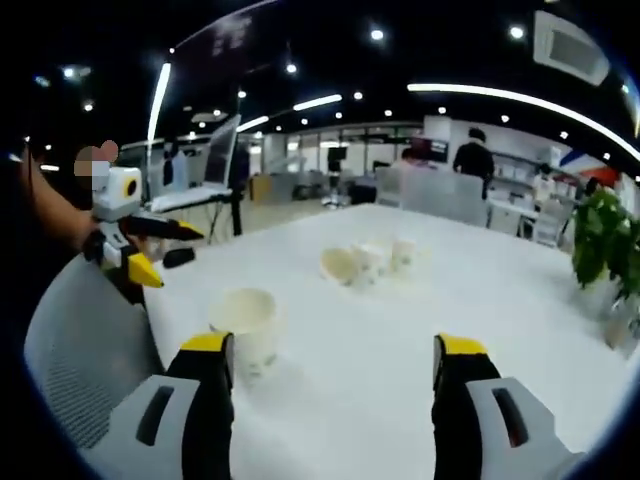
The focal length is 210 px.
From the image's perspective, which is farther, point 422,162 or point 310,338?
point 422,162

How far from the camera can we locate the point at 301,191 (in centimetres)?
564.4

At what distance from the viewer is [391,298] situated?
360mm

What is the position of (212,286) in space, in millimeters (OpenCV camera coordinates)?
(-235, 87, 371)

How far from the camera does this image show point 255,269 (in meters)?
0.453

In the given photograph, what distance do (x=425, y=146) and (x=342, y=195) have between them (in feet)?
9.925

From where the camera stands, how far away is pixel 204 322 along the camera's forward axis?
27.3 cm

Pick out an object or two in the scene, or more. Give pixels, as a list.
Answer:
- standing cup (245, 330)
- green plant (605, 240)

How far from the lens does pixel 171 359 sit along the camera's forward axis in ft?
0.620

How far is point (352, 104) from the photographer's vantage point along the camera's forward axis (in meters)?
4.861

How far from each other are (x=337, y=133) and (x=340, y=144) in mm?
334

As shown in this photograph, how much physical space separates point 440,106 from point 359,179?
2.819 meters

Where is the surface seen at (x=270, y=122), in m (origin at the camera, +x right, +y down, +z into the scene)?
(-1.741, -3.527, 5.299)

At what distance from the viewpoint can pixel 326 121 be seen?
5301 millimetres

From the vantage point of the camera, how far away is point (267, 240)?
62.8cm

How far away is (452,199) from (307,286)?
95.9 cm

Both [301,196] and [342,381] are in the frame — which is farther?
[301,196]

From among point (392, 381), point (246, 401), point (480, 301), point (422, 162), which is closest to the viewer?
point (246, 401)
